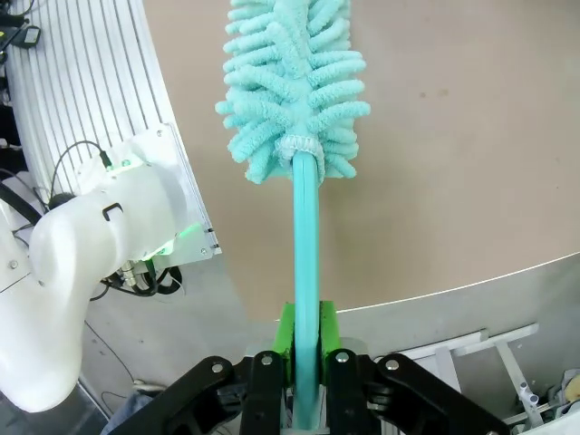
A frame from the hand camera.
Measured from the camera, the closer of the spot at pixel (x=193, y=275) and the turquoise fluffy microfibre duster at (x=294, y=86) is the turquoise fluffy microfibre duster at (x=294, y=86).
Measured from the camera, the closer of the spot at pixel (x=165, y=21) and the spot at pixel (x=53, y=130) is the spot at pixel (x=165, y=21).
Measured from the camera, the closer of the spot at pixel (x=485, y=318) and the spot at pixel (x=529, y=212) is the spot at pixel (x=529, y=212).
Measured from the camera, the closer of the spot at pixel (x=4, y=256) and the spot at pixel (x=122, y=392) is the spot at pixel (x=4, y=256).
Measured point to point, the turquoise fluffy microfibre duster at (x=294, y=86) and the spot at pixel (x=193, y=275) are 55.1 inches apart.
